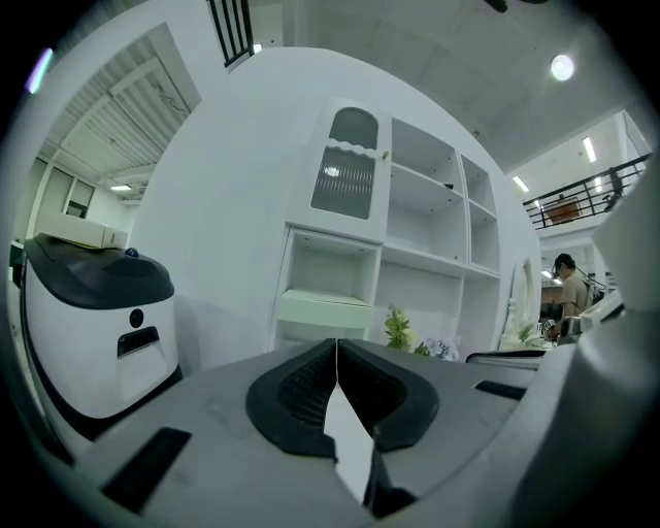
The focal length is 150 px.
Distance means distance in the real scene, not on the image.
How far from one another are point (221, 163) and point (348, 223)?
30.92 inches

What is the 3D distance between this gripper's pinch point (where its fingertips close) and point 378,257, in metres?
0.377

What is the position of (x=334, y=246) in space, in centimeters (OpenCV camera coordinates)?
(0.7, -5.5, 52.3)

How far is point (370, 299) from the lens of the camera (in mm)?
441

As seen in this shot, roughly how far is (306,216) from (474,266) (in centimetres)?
68.7

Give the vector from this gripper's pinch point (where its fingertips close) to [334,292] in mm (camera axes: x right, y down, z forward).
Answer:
(0, 63, 508)

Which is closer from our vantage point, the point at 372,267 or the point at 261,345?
the point at 372,267

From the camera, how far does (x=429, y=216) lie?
0.771 m

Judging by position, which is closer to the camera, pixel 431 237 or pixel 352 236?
pixel 352 236

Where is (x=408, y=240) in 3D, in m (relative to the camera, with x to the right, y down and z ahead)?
(0.388, -0.115, 0.744)

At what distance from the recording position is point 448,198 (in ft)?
1.927

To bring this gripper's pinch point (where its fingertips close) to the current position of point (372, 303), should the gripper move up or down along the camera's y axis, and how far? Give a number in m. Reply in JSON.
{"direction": "down", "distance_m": 0.065}

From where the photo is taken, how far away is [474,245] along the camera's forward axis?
717mm

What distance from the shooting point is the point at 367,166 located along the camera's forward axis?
468 mm

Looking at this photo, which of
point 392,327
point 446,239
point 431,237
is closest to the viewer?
point 392,327

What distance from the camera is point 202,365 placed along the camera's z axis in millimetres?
543

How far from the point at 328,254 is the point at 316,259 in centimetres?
5.7

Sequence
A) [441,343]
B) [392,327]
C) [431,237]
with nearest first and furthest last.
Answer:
1. [441,343]
2. [392,327]
3. [431,237]

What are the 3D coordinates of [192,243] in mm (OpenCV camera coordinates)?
(-669, -93, 594)

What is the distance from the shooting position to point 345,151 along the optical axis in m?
0.462

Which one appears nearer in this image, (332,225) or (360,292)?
(332,225)

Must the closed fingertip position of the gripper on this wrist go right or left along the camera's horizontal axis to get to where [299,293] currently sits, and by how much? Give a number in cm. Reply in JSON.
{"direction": "left", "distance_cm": 10.4}

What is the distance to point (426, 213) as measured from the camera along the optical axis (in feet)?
2.529

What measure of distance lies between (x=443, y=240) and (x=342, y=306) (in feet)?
2.041

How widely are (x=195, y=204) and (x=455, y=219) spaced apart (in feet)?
4.113

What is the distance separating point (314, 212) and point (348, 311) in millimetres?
281

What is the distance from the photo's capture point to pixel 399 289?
717 millimetres
